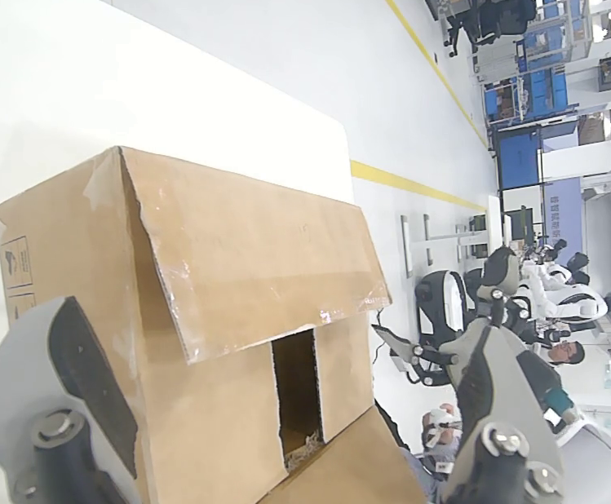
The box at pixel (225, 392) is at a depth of 242 mm.
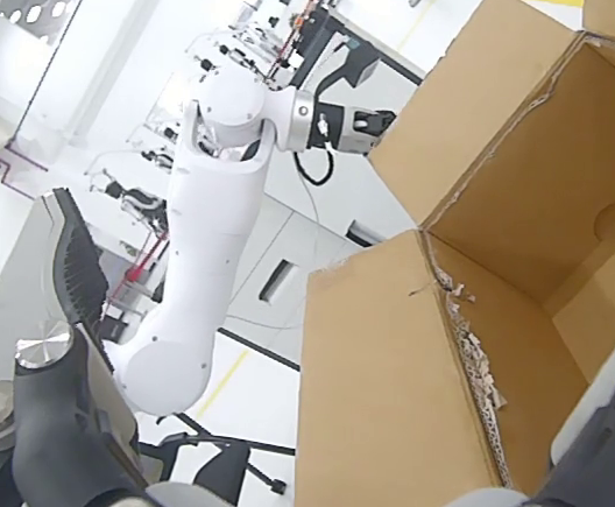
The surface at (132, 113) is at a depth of 6124 mm.
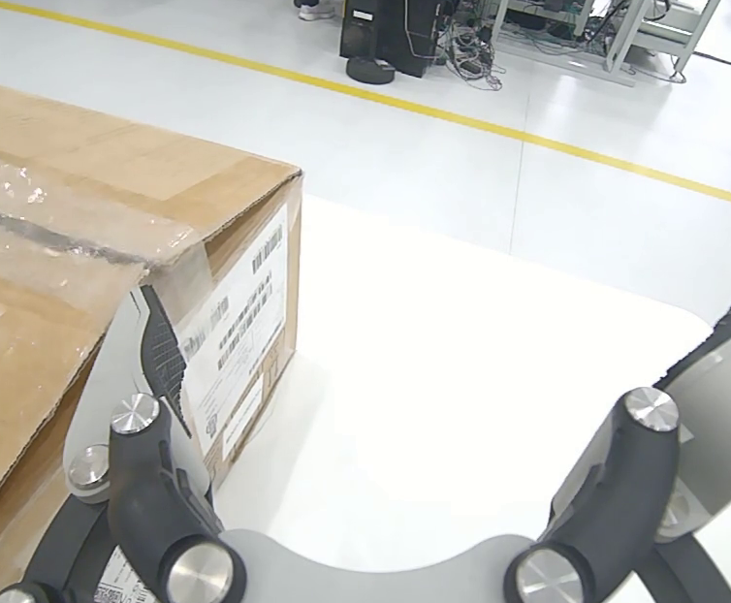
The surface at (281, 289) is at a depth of 289 mm.
